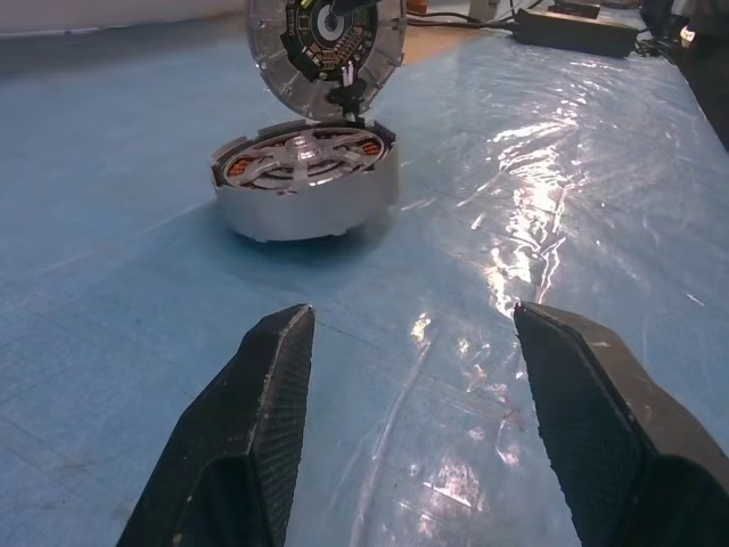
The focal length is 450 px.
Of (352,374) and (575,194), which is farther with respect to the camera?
(575,194)

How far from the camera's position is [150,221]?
0.219m

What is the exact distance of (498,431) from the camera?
0.451 feet

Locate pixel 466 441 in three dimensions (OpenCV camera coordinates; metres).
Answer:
(0.030, 0.049, 0.134)

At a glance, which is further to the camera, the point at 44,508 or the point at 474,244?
the point at 474,244

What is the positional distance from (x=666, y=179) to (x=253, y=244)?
308mm

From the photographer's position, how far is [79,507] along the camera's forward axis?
0.363ft

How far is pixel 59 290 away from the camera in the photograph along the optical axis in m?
0.174

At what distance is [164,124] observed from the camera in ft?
1.060

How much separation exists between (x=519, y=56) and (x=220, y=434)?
0.753 m

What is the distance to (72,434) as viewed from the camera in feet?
0.414

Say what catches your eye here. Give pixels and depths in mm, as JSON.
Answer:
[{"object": "housing", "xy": [304, 184], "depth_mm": 182}]

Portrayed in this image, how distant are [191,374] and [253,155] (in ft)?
0.377

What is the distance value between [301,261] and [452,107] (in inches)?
11.43

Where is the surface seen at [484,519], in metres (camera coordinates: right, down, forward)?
(0.031, 0.063, 0.116)

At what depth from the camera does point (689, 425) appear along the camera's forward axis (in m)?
0.063

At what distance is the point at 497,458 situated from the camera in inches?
5.12
